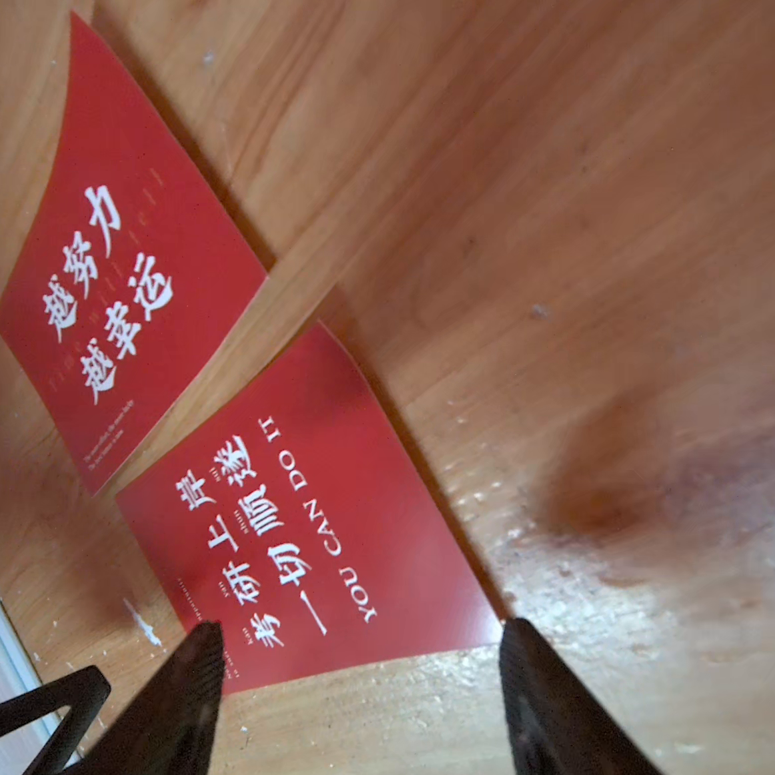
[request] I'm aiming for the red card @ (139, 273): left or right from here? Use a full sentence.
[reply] To bring the tool in line with the red card @ (139, 273), nudge it left.
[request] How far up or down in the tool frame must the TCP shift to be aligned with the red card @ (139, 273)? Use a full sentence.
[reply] The TCP, moving up or down in the gripper's own frame to center on the red card @ (139, 273), needs to go 5.2 centimeters up.
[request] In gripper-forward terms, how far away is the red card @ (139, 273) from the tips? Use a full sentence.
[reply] The forward offset of the red card @ (139, 273) from the gripper's fingertips along the tool axis is 9.3 centimeters.
